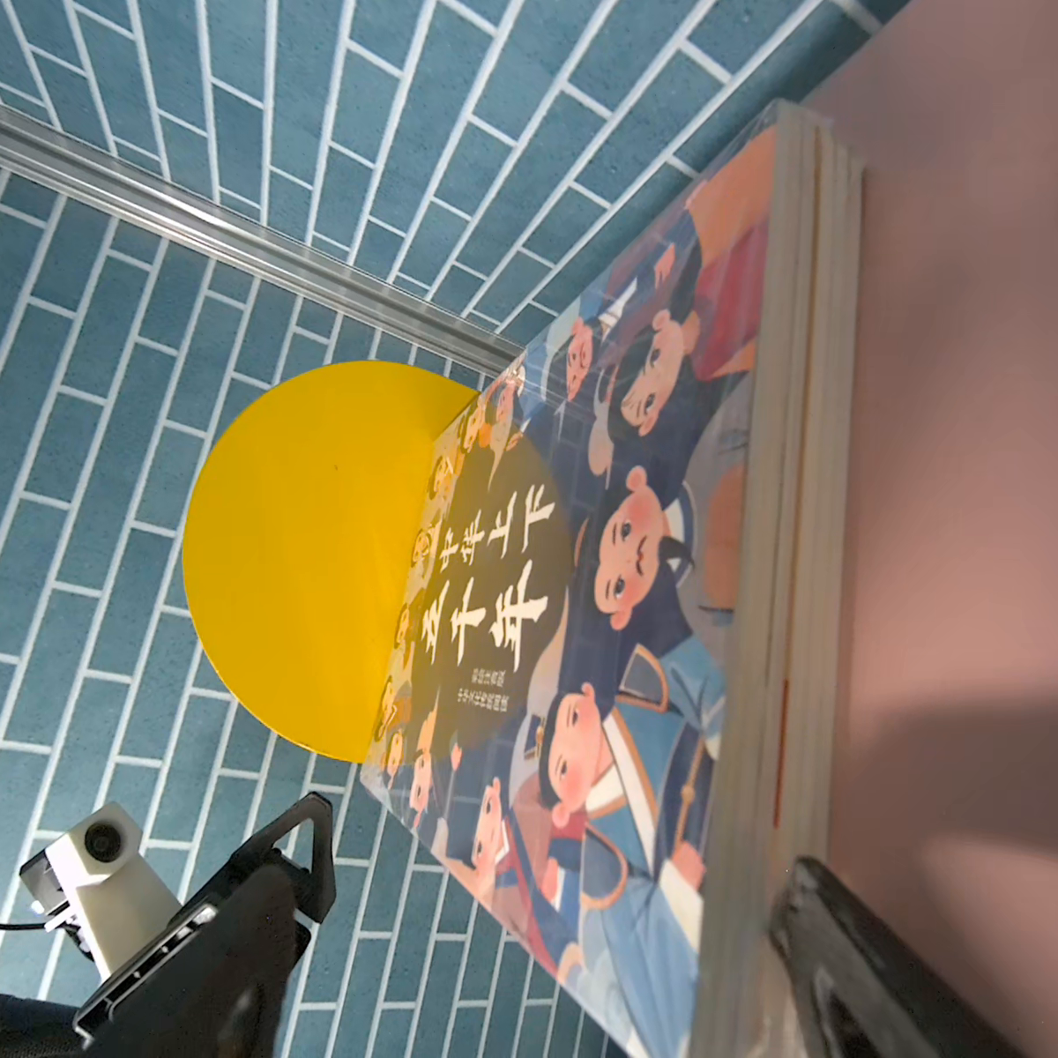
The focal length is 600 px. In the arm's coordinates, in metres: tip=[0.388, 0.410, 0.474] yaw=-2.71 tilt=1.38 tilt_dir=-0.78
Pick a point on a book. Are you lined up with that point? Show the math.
Book: pixel (598, 758)
Spot straight below the gripper: (644, 911)
Gap right in the picture ≈ -0.009 m
Gap up in the picture ≈ 0.029 m
Picture right, in the arm's axes = (cos(yaw), sin(yaw)) = (cos(-2.71), sin(-2.71)) = (-0.908, -0.418)
Picture up, in the arm's axes = (-sin(yaw), cos(yaw)) = (0.418, -0.908)
Move = gap right × picture right + gap up × picture up = -0.009 × (-0.908, -0.418) + 0.029 × (0.418, -0.908) = (0.020, -0.023) m
New position = tip + move = (0.388, 0.410) + (0.020, -0.023) = (0.408, 0.387) m
Length of the move = √(0.020² + (-0.023)²) = 0.030 m
Lined up (within 0.02 m)? 0.030 ≥ 0.02, so no
